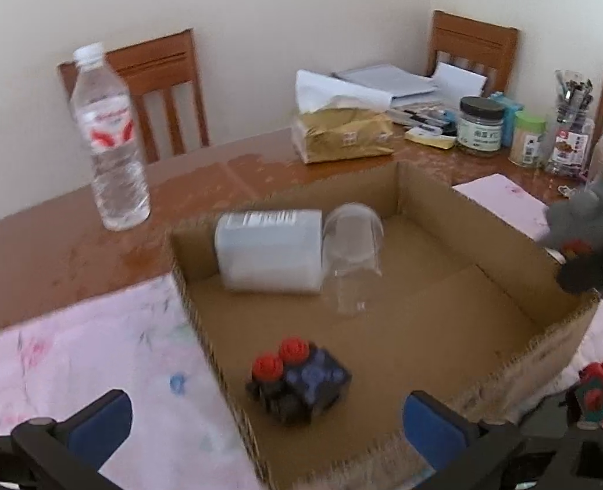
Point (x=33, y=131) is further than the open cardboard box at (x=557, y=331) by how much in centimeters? about 80.7 cm
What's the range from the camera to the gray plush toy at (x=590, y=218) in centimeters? about 16.8 cm
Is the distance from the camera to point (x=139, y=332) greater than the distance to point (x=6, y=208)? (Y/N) N
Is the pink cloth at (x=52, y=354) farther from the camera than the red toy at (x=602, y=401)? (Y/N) Y
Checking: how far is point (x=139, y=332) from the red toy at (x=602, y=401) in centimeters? about 36.5 cm
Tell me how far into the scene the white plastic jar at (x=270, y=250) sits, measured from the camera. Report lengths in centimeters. about 33.5 cm
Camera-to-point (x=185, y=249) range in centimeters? about 35.9 cm
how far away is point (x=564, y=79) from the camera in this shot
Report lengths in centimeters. about 50.6 cm
